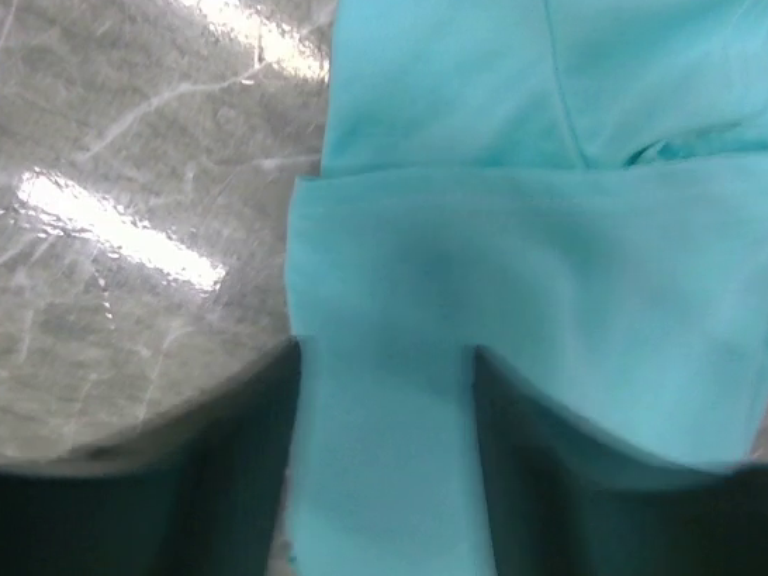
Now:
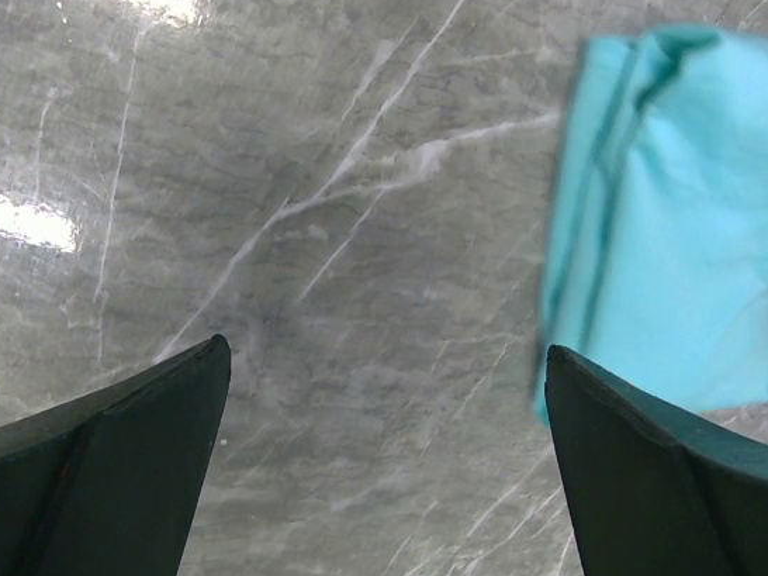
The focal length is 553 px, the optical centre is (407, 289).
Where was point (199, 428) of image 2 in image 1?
on the gripper
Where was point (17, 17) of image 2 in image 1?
[76, 324]
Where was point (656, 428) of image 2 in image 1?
on the gripper
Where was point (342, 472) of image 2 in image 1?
out of view
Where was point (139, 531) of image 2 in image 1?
on the gripper
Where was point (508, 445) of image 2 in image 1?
out of view
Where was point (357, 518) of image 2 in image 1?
out of view
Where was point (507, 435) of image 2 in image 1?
out of view
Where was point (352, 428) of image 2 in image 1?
out of view
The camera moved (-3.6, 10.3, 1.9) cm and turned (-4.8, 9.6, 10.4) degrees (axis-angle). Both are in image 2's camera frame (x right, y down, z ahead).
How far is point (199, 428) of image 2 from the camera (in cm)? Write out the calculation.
Same point in image 1: it moves with the camera, so can't triangulate
Estimated depth ≈ 12.9 cm
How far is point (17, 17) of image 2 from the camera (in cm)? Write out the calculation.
Same point in image 1: (76, 324)
Lens distortion: small
Corrected for the turn = (76, 324) rotated by (4.8, -9.6, -10.4) degrees = (-52, 355)
Disparity in y = 355 − 17 = 338 px
Pixels from centre = 355 − 289 = 66 px
Depth = (focal length × move down − pixels from centre × move ahead) / disparity = (553 × 10.3 − 66 × 1.9) / 338 = (5695.9 − 125.4) / 338 = 5570.5 / 338 = 16.5 cm
